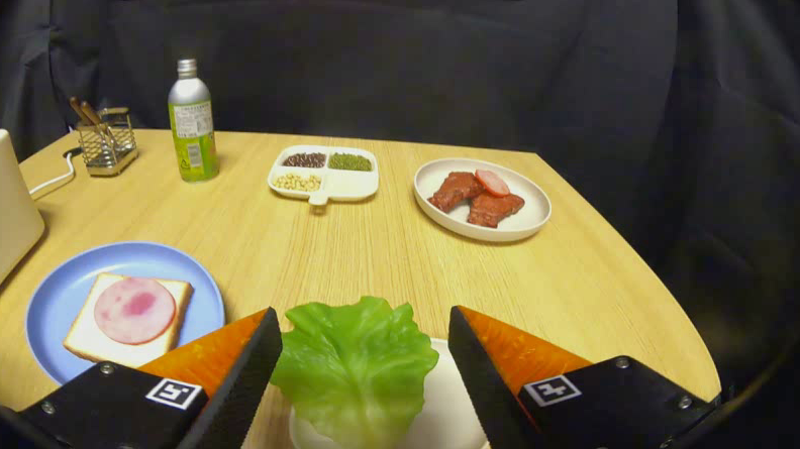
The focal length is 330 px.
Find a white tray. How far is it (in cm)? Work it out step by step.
Location: (345, 184)
Edges: (268, 175), (378, 175)
Size in pixels = 378 - 268 = 110 px
Actual size: about 16.5 cm
Distance = focal length * actual size / size in pixels = 330 * 16.5 / 110 = 49.5 cm
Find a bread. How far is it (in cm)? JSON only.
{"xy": [139, 352], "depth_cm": 17.4}
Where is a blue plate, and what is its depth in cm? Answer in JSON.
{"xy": [130, 259], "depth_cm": 26.7}
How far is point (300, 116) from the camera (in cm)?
71.4
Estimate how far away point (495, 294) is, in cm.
31.2
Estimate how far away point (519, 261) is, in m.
0.359
